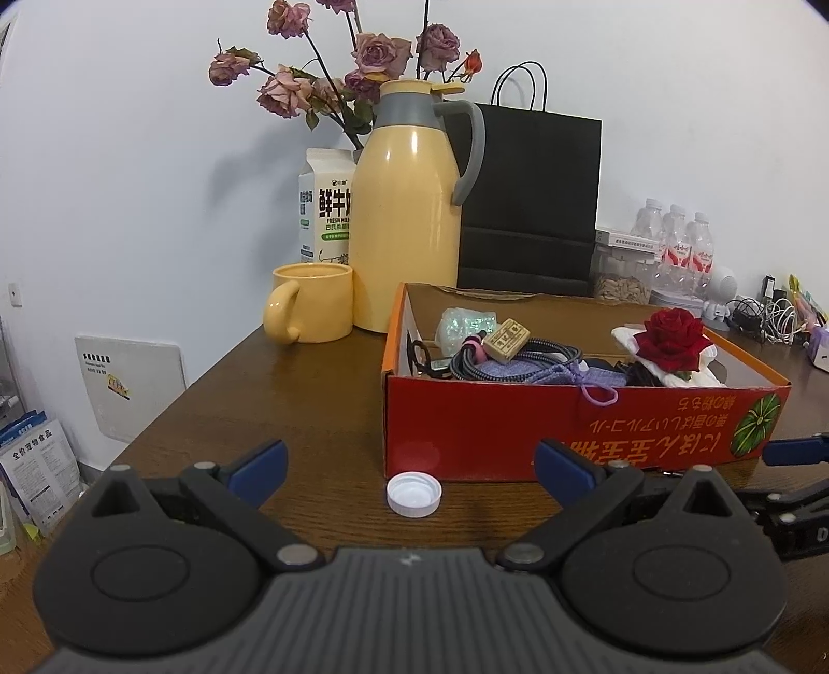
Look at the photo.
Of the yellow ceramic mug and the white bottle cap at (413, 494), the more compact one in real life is the white bottle cap.
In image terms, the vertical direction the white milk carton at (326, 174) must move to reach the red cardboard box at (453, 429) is down.
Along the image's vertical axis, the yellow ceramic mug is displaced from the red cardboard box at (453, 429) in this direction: up.
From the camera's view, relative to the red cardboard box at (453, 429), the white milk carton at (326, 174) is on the left.
